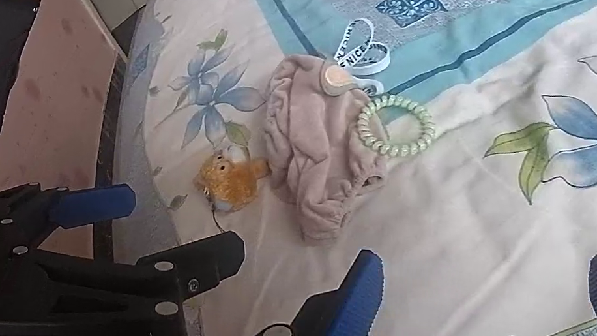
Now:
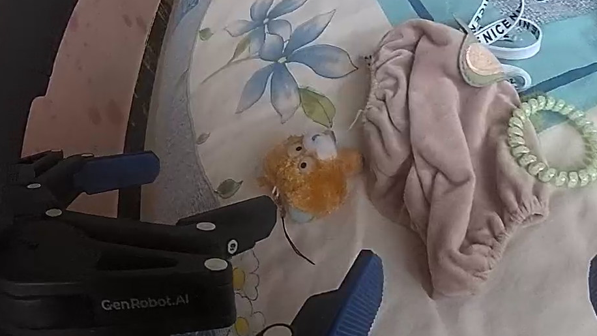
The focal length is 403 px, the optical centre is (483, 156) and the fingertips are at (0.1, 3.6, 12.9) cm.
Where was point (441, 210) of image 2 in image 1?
[304, 179]
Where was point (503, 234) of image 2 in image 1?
[350, 192]
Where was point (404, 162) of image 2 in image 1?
[288, 156]
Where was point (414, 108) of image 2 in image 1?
[292, 117]
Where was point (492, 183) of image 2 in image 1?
[346, 160]
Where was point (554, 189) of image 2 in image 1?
[393, 160]
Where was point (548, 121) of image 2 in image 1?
[393, 114]
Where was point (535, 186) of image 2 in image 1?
[376, 158]
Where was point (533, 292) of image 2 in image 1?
[376, 233]
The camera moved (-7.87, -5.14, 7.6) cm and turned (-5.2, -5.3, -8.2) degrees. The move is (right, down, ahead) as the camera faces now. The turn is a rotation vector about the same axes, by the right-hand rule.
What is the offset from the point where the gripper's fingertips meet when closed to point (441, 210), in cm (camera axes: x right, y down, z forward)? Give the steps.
In image 1: (304, 179)
Lens distortion: too large to triangulate
Estimated depth ~ 19.8 cm
Right of the camera = (x - centre x) * depth / focal length = (441 - 483) * 19.8 / 403 = -2.1 cm
Down from the camera = (y - centre y) * depth / focal length = (210 - 156) * 19.8 / 403 = 2.7 cm
Offset = (right, down, depth) - fingertips = (-2.1, 2.7, 19.8) - (0.1, 3.6, 12.9) = (-2.2, -0.9, 6.9) cm
Between the fingers? no
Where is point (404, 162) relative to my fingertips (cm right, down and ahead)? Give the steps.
In image 1: (288, 156)
Lens distortion: too large to triangulate
Estimated depth ~ 23.0 cm
Right of the camera = (x - centre x) * depth / focal length = (404 - 483) * 23.0 / 403 = -4.5 cm
Down from the camera = (y - centre y) * depth / focal length = (162 - 156) * 23.0 / 403 = 0.3 cm
Offset = (right, down, depth) - fingertips = (-4.5, 0.3, 23.0) - (0.1, 3.6, 12.9) = (-4.6, -3.3, 10.1) cm
Between the fingers? no
